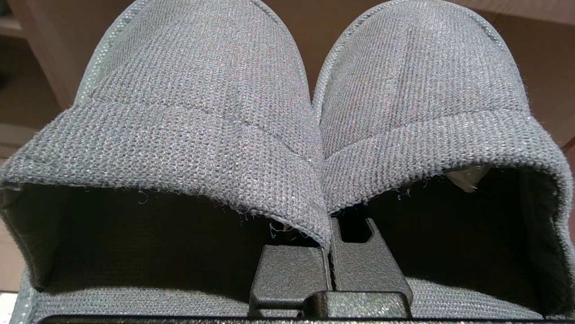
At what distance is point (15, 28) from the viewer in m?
0.57

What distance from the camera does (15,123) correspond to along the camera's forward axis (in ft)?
2.84

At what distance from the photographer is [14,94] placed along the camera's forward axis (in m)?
0.95

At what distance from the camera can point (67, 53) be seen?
0.65 m

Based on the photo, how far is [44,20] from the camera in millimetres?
577

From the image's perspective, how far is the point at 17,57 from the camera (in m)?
1.07
